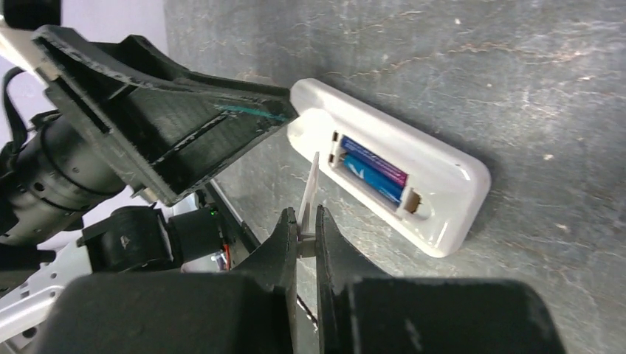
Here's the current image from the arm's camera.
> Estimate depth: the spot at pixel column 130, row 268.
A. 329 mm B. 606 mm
A
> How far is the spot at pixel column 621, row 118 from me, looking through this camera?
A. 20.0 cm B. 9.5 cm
B
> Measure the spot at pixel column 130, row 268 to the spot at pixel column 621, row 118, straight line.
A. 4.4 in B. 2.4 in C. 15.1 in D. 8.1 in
C
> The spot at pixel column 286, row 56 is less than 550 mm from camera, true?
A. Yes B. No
A
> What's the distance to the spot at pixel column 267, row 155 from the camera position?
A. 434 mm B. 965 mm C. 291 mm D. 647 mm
C
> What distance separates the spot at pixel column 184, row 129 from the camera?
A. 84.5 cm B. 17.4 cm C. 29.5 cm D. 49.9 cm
B
